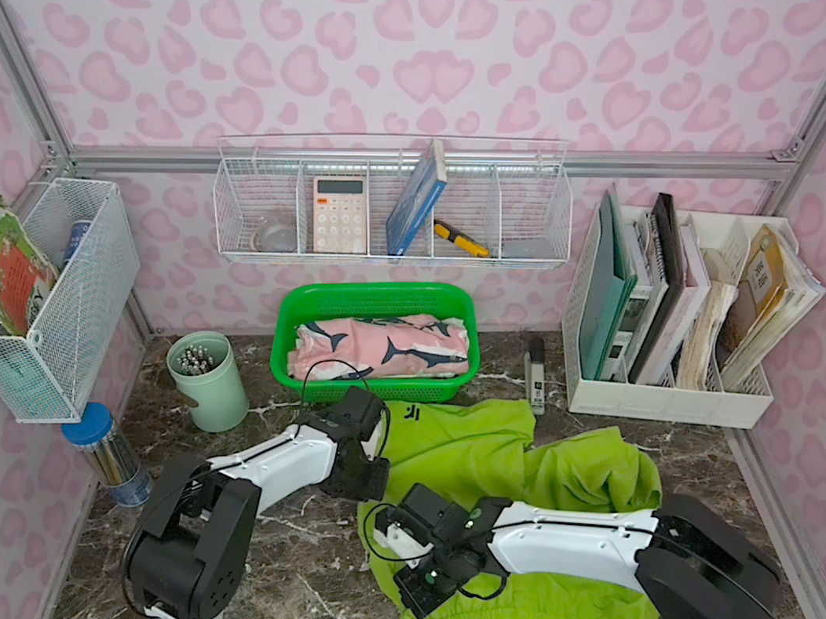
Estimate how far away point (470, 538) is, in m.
0.646
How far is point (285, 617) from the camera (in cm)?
86.3
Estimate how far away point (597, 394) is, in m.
1.035
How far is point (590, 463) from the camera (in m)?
0.970
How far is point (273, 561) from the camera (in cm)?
91.7
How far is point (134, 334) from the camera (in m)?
1.234
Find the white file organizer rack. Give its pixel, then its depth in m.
(668, 312), 0.906 m
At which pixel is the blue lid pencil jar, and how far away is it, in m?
(107, 457), 0.879 m
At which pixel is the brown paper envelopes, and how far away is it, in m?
(781, 290), 0.924 m
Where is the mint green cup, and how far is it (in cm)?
(202, 365), 94.5 cm
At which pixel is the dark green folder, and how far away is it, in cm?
(608, 291), 89.8 cm
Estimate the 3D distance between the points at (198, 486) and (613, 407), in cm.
78.8
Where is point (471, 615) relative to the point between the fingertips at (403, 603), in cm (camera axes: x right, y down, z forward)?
9.8, 1.0, -1.7
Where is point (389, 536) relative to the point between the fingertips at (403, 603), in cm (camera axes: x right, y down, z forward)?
-1.9, -11.0, -3.9
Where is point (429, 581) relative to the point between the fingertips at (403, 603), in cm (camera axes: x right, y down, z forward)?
3.2, -6.7, -10.1
